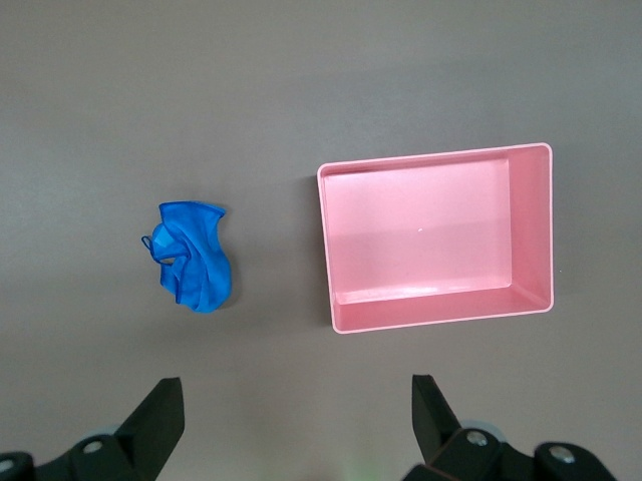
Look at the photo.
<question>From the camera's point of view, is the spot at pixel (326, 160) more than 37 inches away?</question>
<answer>No</answer>
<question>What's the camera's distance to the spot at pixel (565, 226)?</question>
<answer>Approx. 25.1 inches</answer>
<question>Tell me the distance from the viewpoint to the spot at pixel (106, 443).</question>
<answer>Approx. 4.2 inches</answer>
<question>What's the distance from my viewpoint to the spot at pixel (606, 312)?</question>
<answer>Approx. 26.1 inches</answer>
